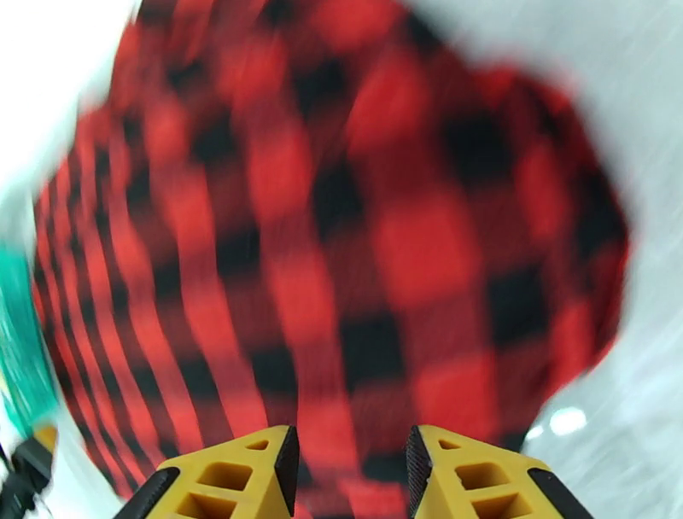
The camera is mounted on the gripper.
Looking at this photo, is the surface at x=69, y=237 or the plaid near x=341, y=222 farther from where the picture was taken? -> surface at x=69, y=237
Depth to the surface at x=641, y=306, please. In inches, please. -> 5.6
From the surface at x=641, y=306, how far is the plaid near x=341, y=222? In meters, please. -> 0.173
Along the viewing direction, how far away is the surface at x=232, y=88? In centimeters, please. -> 20.5
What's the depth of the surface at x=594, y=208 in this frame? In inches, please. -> 5.8
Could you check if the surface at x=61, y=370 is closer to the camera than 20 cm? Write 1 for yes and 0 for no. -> 0
